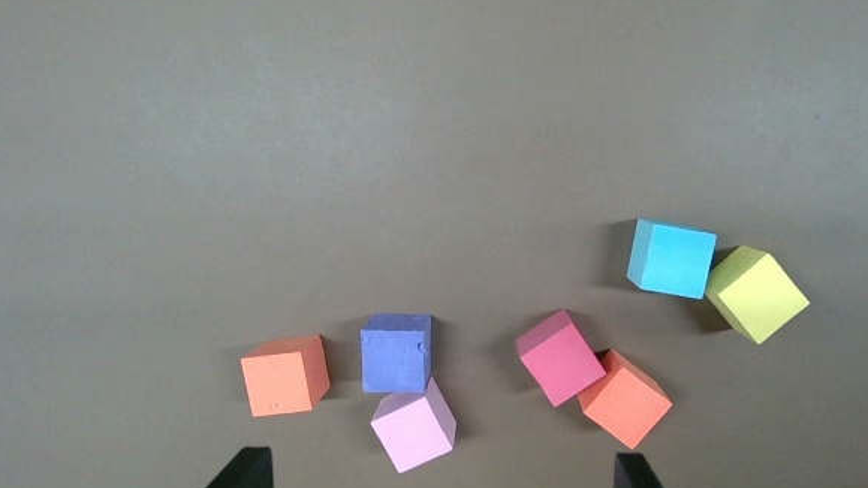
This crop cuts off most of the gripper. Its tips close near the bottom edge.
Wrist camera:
left or right to line up w/ the pink block near 557,355? -> Right
State the lateral offset of the orange block near 627,400 with respect to the gripper tips. Roughly is fine. -> 15 cm right
Estimate how much forward motion is left before the fingertips draw even with the orange block near 627,400. Roughly is fine. -> 38 cm
